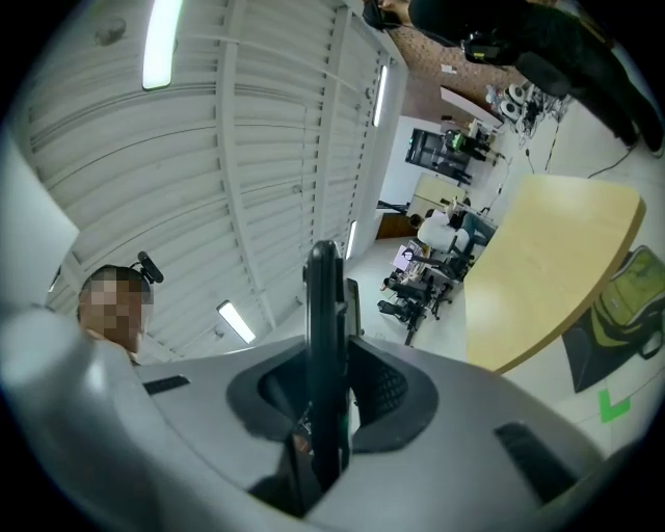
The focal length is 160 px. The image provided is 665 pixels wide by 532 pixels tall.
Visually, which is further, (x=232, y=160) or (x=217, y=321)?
(x=217, y=321)

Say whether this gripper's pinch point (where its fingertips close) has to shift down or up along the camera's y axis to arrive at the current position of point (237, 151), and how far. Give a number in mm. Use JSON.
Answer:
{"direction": "up", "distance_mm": 1226}

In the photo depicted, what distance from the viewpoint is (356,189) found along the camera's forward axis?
384.6cm

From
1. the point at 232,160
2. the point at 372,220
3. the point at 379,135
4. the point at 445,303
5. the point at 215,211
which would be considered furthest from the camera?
the point at 372,220

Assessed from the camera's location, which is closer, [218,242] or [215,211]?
[215,211]

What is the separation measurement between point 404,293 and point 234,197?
2.905 m

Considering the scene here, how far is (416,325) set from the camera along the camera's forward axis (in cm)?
348.0

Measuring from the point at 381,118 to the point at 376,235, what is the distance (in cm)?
429.1

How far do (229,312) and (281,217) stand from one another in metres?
1.548

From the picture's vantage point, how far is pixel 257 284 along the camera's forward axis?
2286 millimetres

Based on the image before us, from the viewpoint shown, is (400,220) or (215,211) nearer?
(215,211)

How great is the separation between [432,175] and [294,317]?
29.322ft

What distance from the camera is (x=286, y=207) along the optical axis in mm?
2313

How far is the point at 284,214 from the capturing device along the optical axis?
2.354m

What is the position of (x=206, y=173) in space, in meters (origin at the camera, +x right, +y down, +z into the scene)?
(-1.263, -0.873, 1.164)

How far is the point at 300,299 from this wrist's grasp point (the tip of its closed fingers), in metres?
4.042

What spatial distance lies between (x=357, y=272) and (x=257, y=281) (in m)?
3.292

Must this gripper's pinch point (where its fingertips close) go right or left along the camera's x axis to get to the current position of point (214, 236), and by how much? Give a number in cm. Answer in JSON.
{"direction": "left", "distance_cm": 140.5}

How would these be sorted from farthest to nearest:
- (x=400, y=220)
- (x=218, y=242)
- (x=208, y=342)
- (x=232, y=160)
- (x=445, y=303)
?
(x=400, y=220) → (x=445, y=303) → (x=208, y=342) → (x=218, y=242) → (x=232, y=160)

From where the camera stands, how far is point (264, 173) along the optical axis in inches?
67.52

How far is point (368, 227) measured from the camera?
5.061 metres

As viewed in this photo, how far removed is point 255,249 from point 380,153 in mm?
3733

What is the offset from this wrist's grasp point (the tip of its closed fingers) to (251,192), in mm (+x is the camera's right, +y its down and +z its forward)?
(-1017, -908, 1617)

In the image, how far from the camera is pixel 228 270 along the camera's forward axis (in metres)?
1.949

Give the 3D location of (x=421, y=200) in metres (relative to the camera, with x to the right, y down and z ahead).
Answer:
(3.299, -2.345, 5.303)

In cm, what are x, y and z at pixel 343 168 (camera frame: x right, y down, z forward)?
(18.3, -192.5, 297.3)

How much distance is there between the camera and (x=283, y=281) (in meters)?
3.195
